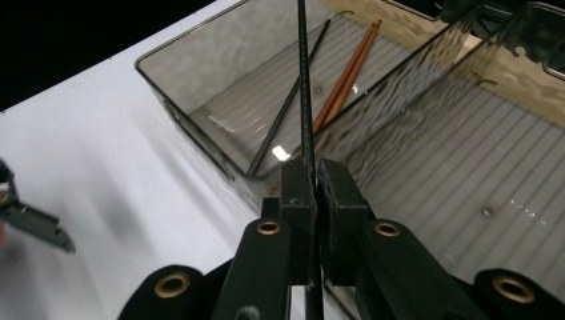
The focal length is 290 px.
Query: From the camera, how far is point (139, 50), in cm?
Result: 36.3 centimetres
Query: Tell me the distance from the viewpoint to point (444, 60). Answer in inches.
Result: 10.2 inches
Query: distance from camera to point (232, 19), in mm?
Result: 265 millimetres
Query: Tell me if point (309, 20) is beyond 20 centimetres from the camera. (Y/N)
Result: Y
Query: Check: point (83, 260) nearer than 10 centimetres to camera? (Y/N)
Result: N
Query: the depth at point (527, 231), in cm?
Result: 20.2 centimetres
